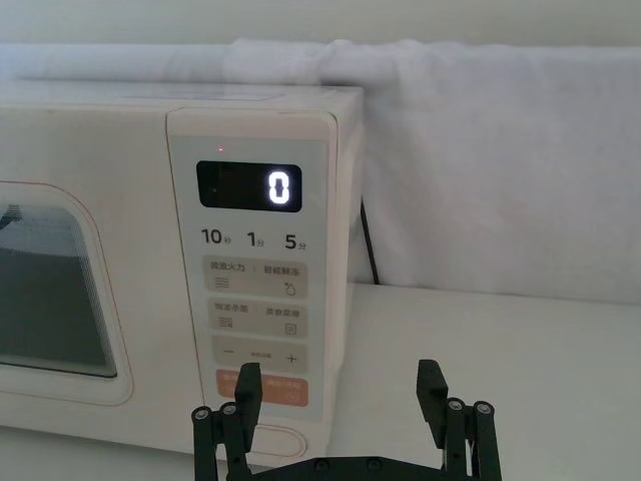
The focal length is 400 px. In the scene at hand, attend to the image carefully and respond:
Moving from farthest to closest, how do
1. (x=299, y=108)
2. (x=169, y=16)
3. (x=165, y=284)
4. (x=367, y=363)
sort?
(x=169, y=16) > (x=367, y=363) > (x=165, y=284) > (x=299, y=108)

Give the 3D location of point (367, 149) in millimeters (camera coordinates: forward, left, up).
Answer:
(459, -55, 108)

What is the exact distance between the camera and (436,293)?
0.515 metres

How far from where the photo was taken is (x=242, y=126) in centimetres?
18.1

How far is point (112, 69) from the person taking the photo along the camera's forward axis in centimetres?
45.8

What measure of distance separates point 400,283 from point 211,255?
0.362 metres

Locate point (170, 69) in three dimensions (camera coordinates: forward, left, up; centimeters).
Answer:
(44.8, 17.1, 19.8)

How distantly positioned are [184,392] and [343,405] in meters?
0.149

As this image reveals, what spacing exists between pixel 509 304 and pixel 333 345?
339mm

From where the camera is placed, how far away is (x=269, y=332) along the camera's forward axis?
8.88 inches

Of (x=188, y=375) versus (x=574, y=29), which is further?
(x=574, y=29)

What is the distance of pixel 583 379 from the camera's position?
37.9cm

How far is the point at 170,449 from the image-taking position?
28.1 centimetres

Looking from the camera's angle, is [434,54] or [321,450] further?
[434,54]

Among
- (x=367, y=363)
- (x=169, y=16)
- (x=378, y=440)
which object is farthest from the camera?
(x=169, y=16)

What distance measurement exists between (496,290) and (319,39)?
1.294ft

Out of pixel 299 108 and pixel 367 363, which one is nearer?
pixel 299 108

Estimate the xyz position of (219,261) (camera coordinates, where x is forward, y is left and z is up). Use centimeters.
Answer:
(21.1, 5.4, -1.0)

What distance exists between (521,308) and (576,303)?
3.07 inches

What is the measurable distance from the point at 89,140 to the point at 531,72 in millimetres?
411

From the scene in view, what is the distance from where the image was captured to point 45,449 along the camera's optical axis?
0.977 ft

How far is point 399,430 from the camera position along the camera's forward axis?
0.324m

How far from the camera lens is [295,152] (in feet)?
0.597
